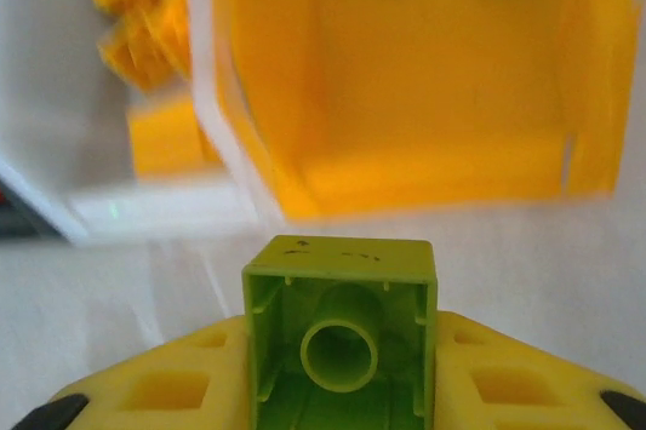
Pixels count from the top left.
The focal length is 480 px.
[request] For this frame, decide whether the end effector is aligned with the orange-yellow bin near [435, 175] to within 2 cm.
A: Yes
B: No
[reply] B: No
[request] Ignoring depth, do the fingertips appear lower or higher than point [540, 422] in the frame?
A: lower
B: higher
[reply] B: higher
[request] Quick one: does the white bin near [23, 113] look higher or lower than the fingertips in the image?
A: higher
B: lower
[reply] A: higher
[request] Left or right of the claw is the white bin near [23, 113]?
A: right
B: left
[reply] B: left
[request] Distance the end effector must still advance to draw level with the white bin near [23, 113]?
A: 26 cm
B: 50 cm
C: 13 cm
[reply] C: 13 cm
